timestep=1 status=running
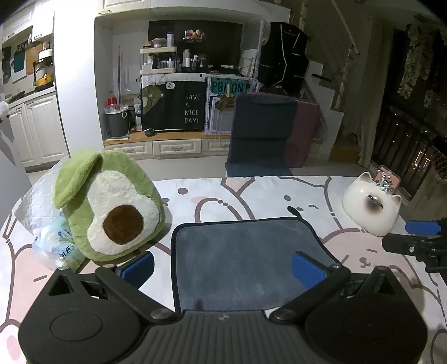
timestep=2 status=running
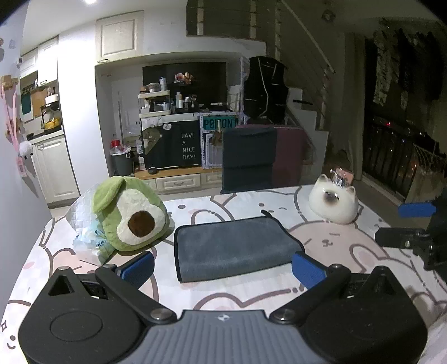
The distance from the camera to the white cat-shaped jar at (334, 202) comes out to 57.9 cm.
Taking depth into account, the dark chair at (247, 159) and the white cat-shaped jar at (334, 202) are 86.1 cm apart.
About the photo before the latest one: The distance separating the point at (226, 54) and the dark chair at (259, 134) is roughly 136.4 cm.
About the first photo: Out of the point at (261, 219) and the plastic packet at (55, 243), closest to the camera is the plastic packet at (55, 243).
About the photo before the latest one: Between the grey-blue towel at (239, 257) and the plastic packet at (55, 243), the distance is 32.4 cm.
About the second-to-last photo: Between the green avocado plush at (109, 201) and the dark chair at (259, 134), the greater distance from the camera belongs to the dark chair.
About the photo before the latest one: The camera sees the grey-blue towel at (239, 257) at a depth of 36.2 cm.
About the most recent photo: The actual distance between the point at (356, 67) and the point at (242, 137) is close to 256.2 cm.
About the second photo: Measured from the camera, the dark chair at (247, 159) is 137.0 cm away.
